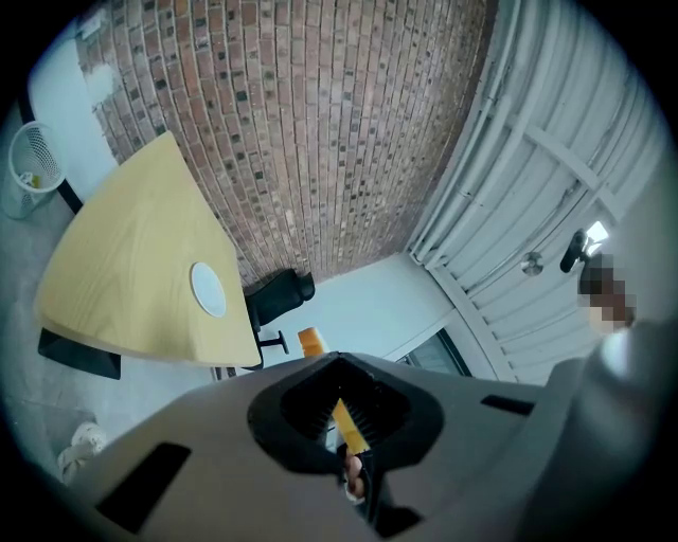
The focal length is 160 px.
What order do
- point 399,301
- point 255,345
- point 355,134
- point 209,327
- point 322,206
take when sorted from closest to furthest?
point 209,327 → point 255,345 → point 355,134 → point 322,206 → point 399,301

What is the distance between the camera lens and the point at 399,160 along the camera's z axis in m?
1.010

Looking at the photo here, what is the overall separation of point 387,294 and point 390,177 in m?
1.349

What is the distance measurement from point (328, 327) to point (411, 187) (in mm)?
1633

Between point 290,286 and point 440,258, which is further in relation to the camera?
point 440,258

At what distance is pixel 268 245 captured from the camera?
3.726 ft

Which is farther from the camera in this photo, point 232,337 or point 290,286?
point 290,286

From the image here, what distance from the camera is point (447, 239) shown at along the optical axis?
152.6 centimetres

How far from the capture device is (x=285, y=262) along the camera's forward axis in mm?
1370

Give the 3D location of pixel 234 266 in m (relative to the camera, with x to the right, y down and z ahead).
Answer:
(-0.497, -0.028, 0.689)

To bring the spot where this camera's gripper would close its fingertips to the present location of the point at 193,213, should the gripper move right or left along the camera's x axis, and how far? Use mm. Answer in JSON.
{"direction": "left", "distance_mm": 486}

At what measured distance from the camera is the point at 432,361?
1956 mm

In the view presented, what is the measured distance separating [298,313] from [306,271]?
0.497 metres

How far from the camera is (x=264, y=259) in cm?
123.1

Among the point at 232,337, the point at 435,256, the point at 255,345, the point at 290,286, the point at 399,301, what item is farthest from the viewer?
the point at 399,301

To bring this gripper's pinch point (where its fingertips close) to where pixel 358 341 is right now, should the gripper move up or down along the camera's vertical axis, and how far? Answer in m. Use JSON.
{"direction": "down", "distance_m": 0.694}

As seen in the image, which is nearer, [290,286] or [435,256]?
[290,286]

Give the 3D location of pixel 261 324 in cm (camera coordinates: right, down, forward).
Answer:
(-77.4, 52.6, 147.1)

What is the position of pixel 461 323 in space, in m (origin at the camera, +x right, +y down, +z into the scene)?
(1.647, 0.692, 1.789)

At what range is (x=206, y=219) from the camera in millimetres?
499

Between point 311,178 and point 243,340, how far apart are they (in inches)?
35.85

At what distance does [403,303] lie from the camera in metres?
1.912

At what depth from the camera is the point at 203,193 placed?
2.080 feet

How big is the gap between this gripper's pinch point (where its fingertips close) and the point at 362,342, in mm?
1696

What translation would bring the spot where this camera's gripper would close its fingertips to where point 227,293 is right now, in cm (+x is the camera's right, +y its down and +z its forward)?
(-40.5, 2.4, 39.3)

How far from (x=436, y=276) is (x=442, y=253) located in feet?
1.783

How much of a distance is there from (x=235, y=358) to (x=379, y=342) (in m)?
1.557
